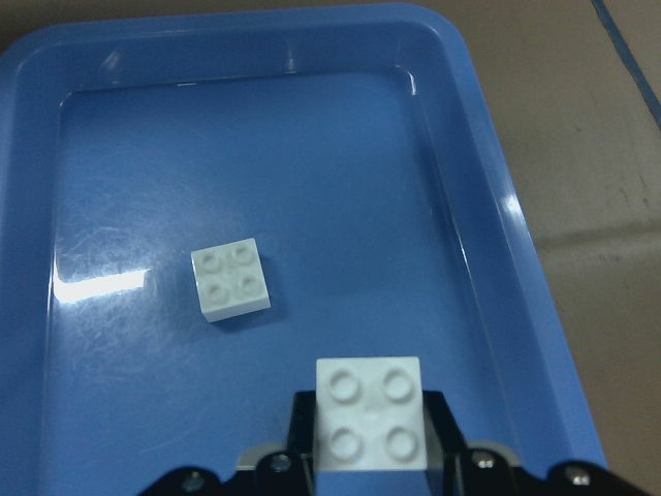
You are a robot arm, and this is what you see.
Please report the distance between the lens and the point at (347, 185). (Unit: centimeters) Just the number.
27.6
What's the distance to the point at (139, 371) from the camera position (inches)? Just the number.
9.0
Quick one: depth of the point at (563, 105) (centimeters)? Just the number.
31.1
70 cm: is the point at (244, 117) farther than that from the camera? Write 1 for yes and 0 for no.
0
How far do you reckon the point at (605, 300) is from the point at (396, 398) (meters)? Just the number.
0.178
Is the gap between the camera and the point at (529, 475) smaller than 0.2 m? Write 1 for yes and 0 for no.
1
